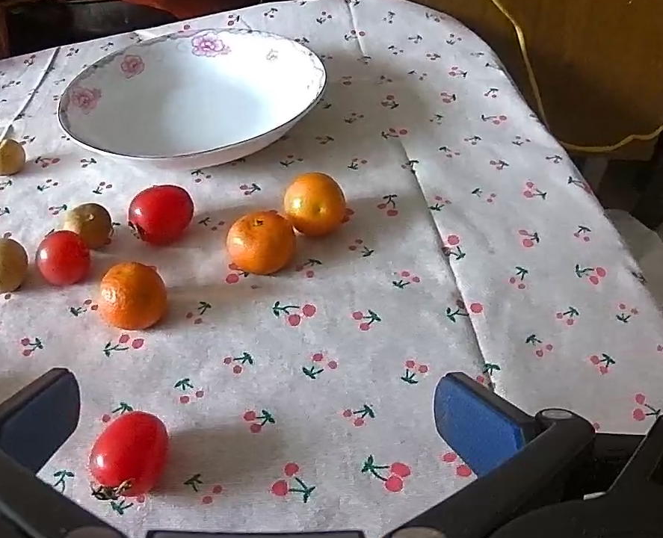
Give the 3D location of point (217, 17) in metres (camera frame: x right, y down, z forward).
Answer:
(-0.102, -0.236, 0.477)

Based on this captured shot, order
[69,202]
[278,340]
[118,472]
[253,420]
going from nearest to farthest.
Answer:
[118,472] → [253,420] → [278,340] → [69,202]

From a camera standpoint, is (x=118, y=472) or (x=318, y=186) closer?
(x=118, y=472)

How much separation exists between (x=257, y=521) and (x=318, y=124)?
26.6 cm

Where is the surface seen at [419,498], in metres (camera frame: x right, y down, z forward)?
(0.035, 0.086, 0.197)

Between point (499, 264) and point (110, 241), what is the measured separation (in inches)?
8.18

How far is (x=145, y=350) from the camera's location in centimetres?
24.0

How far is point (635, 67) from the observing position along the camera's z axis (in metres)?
0.55

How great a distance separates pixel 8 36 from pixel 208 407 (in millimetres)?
502

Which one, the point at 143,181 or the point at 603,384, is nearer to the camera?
the point at 603,384

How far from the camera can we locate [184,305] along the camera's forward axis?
25.8 cm

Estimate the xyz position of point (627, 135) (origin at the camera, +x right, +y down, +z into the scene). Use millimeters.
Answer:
(368, -156, 602)

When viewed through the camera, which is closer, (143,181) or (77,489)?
(77,489)

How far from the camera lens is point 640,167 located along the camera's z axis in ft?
2.33

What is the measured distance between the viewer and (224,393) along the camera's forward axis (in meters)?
0.23

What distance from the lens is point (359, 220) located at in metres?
0.30

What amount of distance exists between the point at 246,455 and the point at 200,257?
115 mm

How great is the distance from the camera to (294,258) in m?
0.28

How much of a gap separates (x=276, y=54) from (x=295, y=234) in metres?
0.18

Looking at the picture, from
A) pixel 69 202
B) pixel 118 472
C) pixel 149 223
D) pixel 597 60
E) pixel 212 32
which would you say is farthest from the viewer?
pixel 597 60

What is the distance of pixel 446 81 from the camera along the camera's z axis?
1.373 ft

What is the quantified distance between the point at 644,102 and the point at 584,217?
1.304ft

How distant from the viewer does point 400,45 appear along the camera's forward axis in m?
0.46
